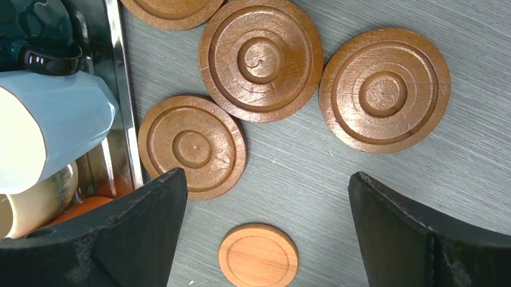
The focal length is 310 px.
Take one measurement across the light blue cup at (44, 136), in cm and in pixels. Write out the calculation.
Real size: about 7.5 cm
Edge pixels: (44, 76), (44, 179)
Size in pixels = 179 - 76 = 103 px
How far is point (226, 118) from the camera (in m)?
0.292
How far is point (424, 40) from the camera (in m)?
0.251
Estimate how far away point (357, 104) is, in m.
0.275
